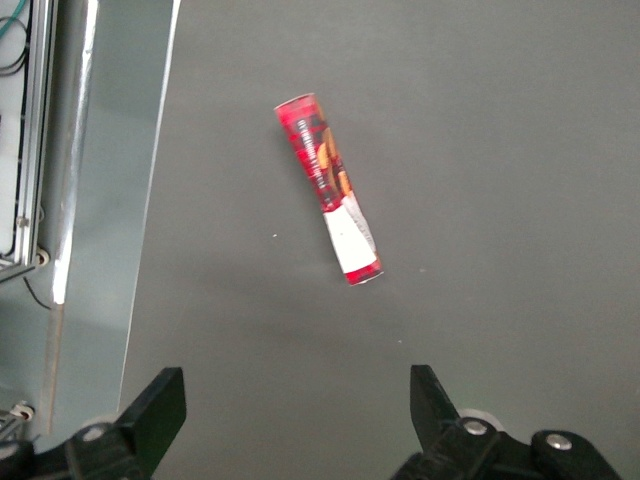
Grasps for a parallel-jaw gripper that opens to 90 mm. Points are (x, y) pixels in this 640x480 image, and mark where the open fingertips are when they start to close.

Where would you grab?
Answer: [[310, 202], [345, 187]]

